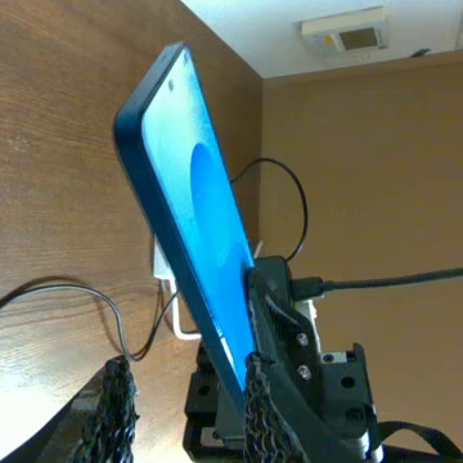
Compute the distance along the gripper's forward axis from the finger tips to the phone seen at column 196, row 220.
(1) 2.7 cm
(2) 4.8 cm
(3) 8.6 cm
2
